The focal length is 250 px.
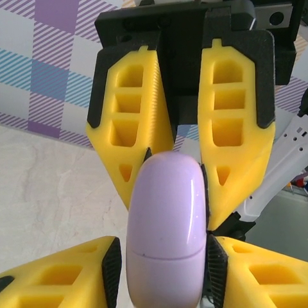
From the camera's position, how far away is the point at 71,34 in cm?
58.4

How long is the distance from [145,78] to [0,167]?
0.547m

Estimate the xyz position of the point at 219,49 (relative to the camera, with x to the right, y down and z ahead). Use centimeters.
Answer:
(2.4, -3.8, 9.2)

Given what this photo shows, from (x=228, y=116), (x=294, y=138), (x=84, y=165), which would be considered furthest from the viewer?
(x=84, y=165)

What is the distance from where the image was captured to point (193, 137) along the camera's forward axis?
74.8 centimetres

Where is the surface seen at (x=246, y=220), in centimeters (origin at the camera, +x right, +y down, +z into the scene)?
(16.0, 11.5, 42.8)

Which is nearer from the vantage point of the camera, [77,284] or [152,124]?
[77,284]

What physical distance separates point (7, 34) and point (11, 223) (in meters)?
0.428

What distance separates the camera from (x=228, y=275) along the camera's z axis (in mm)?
66

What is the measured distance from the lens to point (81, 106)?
689 millimetres

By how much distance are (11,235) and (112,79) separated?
437mm

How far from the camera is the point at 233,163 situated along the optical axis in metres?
0.079

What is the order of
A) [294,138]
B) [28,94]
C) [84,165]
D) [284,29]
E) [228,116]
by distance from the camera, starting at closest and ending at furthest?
[228,116] < [284,29] < [294,138] < [84,165] < [28,94]

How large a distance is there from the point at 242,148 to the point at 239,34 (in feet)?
0.146

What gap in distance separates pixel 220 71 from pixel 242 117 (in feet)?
0.074

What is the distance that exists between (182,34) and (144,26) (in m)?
0.017

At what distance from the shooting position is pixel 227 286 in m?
0.067

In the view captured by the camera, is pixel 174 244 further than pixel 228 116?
No

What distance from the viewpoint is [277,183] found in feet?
1.309

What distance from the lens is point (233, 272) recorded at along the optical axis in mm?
63

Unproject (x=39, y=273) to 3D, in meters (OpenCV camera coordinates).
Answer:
(-0.029, 0.030, 0.063)

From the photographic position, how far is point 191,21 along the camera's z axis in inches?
4.25

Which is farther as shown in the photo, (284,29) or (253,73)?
(284,29)
